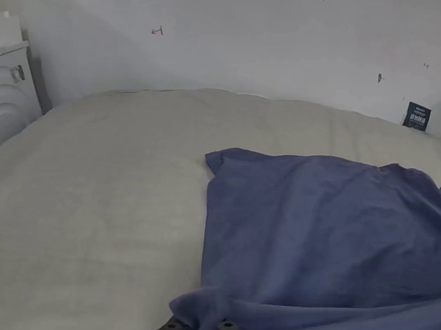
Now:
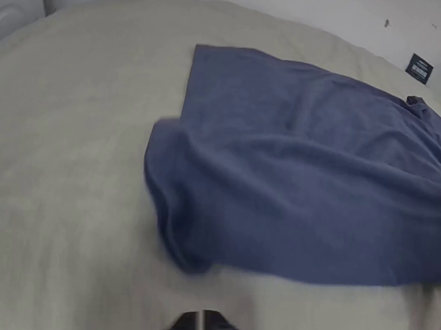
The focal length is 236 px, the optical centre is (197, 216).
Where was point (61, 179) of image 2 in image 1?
out of view
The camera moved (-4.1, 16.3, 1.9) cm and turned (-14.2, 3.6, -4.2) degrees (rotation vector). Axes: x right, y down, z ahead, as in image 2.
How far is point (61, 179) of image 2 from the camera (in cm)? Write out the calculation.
Same point in image 1: out of view, so can't triangulate
Depth by eye ≈ 17.0 cm
